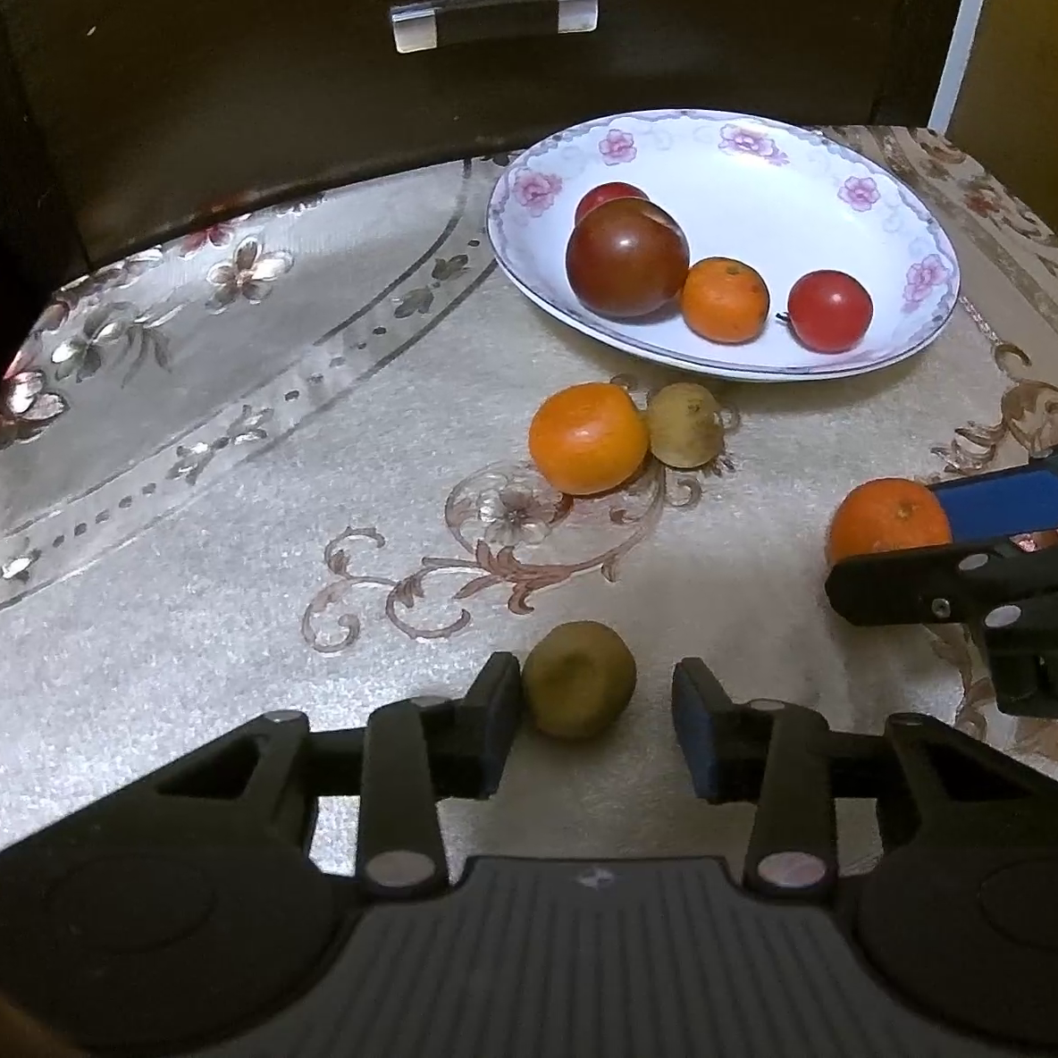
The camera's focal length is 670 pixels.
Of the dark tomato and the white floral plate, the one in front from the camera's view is the dark tomato.
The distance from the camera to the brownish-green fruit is 187 mm.
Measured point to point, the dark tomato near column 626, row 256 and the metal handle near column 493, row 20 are 137 mm apart.
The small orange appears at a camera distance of 207 mm.
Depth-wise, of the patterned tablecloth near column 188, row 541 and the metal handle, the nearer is the patterned tablecloth.
